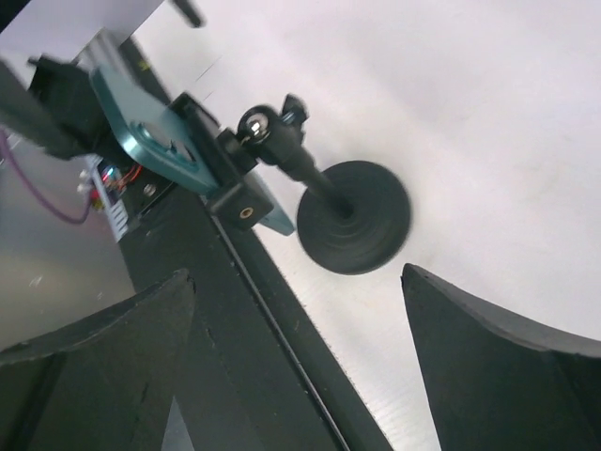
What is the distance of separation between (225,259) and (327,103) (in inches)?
8.08

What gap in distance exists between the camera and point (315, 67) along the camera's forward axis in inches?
16.89

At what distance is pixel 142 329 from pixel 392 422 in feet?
0.839

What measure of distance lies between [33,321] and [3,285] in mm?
110

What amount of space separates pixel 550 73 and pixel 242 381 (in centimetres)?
39.4

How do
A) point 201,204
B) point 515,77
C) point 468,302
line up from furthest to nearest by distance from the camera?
point 201,204
point 515,77
point 468,302

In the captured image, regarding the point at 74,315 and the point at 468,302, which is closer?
the point at 468,302

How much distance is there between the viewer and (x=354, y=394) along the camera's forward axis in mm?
310

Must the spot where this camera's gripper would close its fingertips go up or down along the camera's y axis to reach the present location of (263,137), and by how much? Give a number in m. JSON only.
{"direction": "up", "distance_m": 0.069}

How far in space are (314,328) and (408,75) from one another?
27.1 cm

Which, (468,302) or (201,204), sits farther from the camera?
(201,204)

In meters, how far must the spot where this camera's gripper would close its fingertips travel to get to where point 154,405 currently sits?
0.068

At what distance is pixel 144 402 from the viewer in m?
0.101

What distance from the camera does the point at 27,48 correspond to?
618mm

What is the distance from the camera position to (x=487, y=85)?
0.338 metres

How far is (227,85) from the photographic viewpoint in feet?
1.583

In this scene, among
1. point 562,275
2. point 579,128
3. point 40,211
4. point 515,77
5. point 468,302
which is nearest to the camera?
point 468,302

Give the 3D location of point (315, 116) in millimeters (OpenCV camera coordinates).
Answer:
(15, -128, 409)

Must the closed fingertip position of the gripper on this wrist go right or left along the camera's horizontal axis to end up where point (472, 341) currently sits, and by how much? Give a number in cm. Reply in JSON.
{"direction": "right", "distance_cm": 4.4}

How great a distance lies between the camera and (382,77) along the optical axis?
1.272 feet

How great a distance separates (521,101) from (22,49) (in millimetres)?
755

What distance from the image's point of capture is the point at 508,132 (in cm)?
31.8

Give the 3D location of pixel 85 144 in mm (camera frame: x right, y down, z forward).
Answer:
(-246, -99, 414)

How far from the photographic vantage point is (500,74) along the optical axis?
1.103 ft

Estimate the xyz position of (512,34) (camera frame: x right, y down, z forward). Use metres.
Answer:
(0.199, -0.186, 0.343)

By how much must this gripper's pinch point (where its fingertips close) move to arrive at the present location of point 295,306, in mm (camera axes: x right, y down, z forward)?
(-5, 56, 206)

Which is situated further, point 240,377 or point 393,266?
point 240,377
